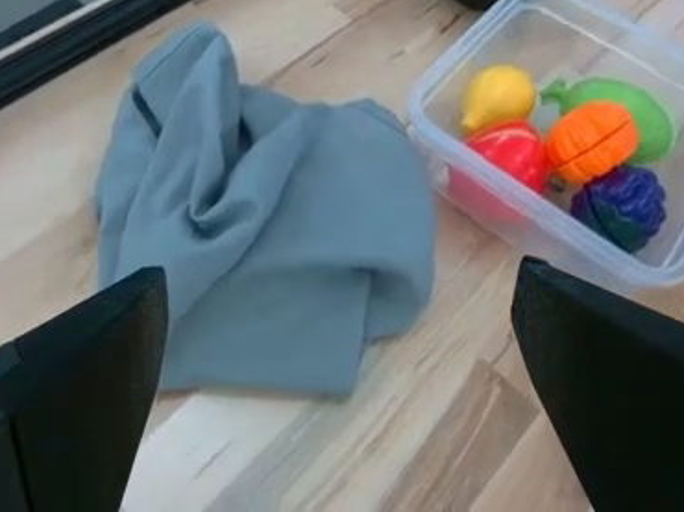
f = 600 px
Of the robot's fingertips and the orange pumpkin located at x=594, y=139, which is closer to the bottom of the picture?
the robot's fingertips

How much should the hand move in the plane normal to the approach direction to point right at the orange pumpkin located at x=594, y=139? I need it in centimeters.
right: 16.7cm, then down: 3.6cm

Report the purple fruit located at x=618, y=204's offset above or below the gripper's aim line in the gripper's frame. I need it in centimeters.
down: 6.8cm

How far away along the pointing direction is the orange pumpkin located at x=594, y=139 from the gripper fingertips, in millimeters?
approximately 232mm

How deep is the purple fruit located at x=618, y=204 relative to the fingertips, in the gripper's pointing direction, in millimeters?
approximately 213mm

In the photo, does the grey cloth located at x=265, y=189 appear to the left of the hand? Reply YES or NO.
YES

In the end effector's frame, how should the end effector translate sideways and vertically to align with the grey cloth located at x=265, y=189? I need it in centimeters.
left: 1.9cm, then down: 4.7cm

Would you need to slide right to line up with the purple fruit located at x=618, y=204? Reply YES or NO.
YES

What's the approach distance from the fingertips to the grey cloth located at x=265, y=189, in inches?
approximately 7.1in

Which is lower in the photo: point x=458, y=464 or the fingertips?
point x=458, y=464

